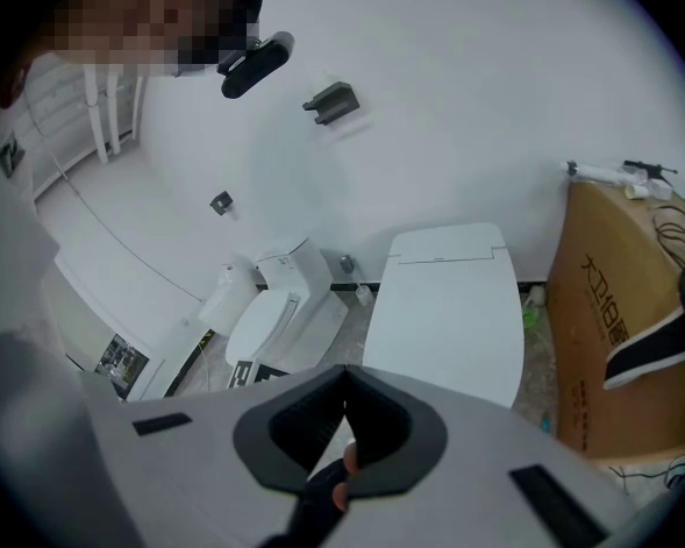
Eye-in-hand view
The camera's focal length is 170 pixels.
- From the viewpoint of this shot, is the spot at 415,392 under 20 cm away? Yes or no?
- yes
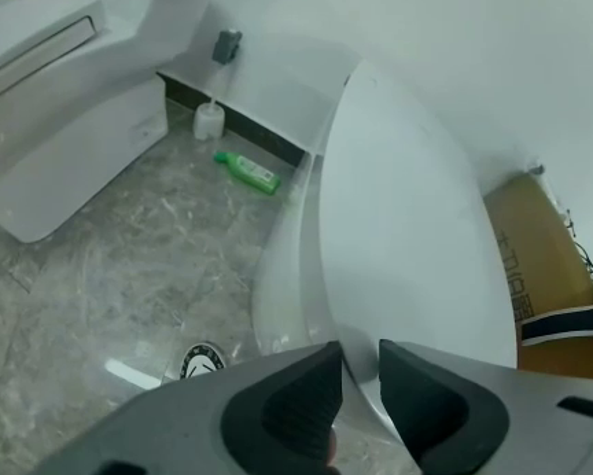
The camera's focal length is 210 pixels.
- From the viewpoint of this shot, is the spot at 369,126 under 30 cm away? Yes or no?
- yes
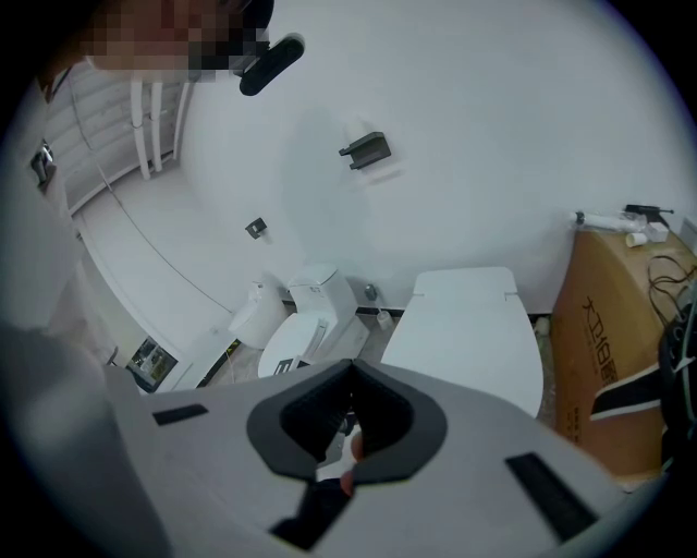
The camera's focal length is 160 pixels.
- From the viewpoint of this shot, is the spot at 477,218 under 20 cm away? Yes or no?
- no
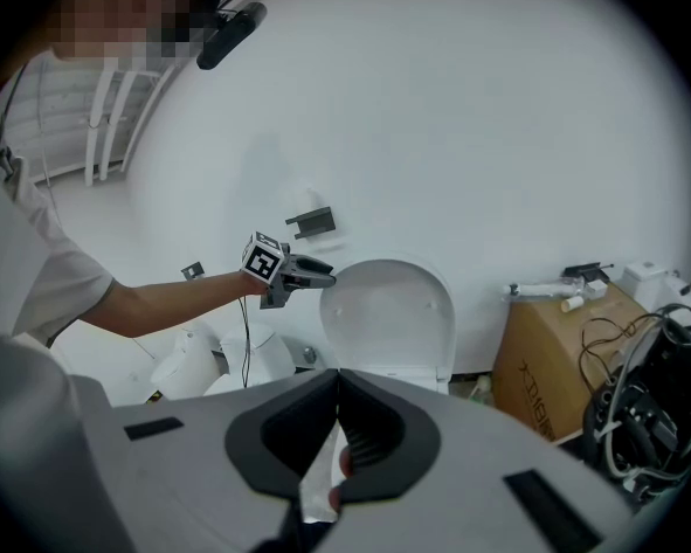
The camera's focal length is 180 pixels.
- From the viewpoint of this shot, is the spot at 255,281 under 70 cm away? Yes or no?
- yes
